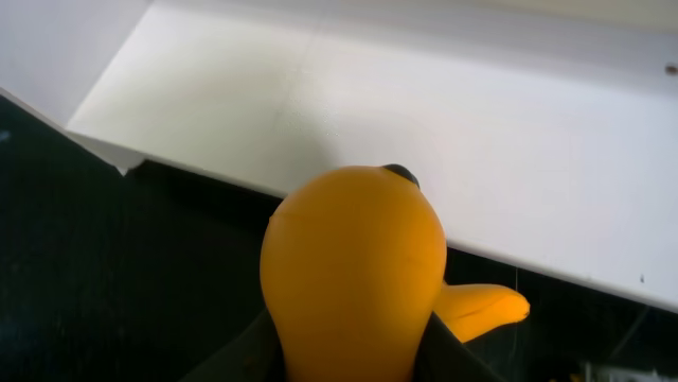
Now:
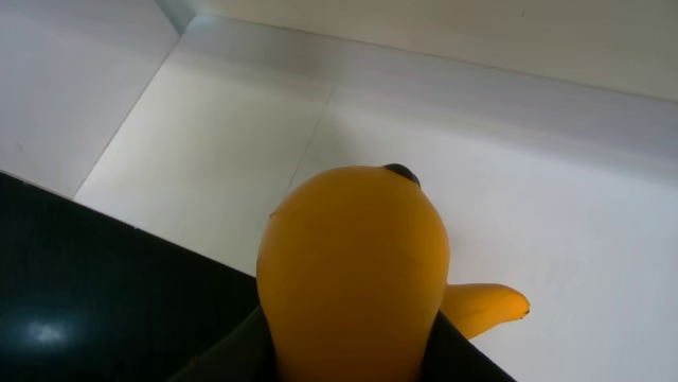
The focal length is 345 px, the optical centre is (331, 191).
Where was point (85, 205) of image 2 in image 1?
[83, 135]
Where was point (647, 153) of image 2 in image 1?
[600, 66]
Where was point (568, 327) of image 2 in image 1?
[539, 205]
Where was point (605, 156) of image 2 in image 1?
[565, 70]
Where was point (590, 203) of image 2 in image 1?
[554, 107]
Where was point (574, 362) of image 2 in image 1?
[545, 232]
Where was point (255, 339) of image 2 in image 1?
on the gripper
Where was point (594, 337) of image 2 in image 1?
[561, 212]
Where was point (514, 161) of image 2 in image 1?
[488, 78]
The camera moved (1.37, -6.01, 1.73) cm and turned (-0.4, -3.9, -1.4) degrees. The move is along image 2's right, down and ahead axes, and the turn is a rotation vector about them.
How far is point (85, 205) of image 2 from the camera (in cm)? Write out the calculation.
Same point in image 1: (83, 135)
Lens distortion: small
With the camera's turn undone = (83, 135) rotated by (0.4, 3.9, 1.4) degrees = (118, 130)
Shift in y = 130 - 205 = -75 px
Pixels from centre = 130 - 191 = -61 px
Depth = (focal length * move down - pixels from centre * move ahead) / shift = (345 * (-6.01) - (-61) * 1.73) / (-75) = (-2073.45 - (-105.53)) / (-75) = -1967.92 / (-75) = 26.2 cm
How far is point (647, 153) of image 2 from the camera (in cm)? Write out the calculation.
Same point in image 1: (600, 66)
Lens distortion: small
With the camera's turn undone = (600, 66) rotated by (0.4, 3.9, 1.4) degrees = (644, 63)
Shift in y = 63 - 153 = -90 px
Pixels from centre = 63 - 191 = -128 px
Depth = (focal length * move down - pixels from centre * move ahead) / shift = (345 * (-6.01) - (-128) * 1.73) / (-90) = (-2073.45 - (-221.44)) / (-90) = -1852.01 / (-90) = 20.6 cm
